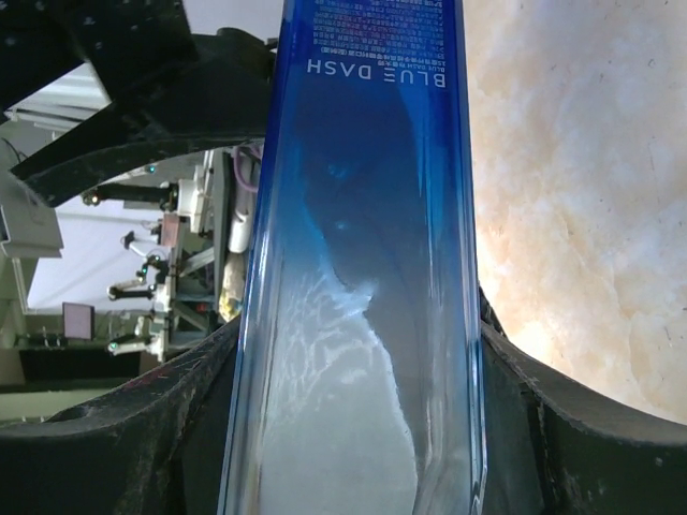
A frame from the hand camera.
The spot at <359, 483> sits 4 inches from the camera.
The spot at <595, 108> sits 8 inches from the camera.
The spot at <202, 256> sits 124 inches from the camera.
